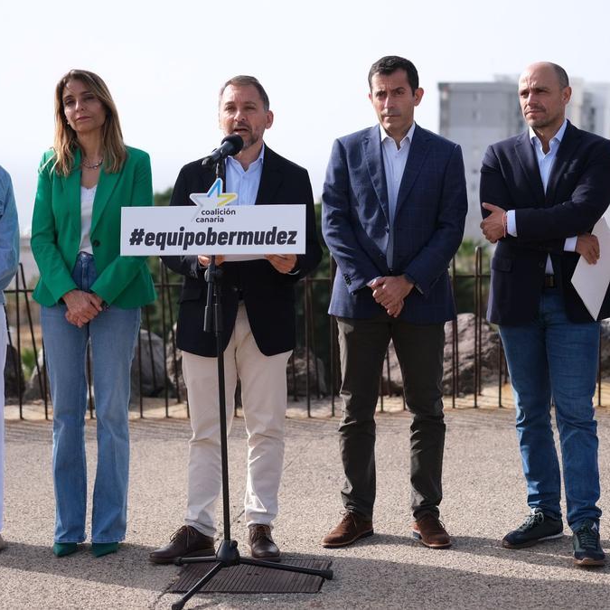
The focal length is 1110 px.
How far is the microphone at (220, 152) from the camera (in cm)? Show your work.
Opposite edges: (202, 162), (243, 141)
True size across the view: about 20.0 cm
Size in the image = sqrt((243 - 202)^2 + (162 - 141)^2) = 46 px
Depth = focal length * true size / size in the image = 1110 * 20.0 / 46 = 482.6 cm
